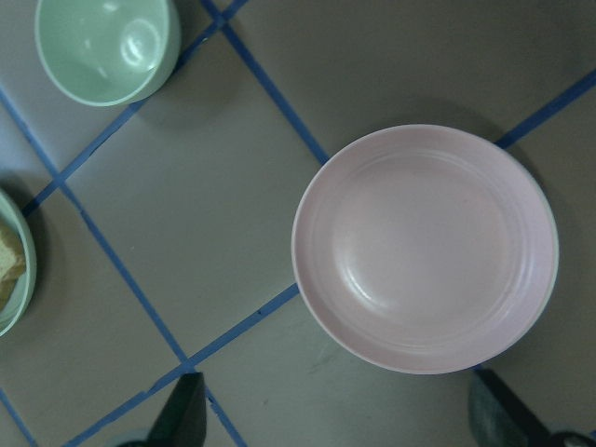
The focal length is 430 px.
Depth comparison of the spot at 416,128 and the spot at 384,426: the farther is the spot at 384,426.
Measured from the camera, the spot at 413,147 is 0.346 meters away.
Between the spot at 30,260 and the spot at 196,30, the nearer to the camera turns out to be the spot at 196,30.
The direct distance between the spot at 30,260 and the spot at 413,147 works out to 0.420 meters.
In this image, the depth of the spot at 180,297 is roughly 0.445 meters.
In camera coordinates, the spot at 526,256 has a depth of 0.334 meters.
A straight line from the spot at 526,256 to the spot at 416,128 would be 0.131 meters long.
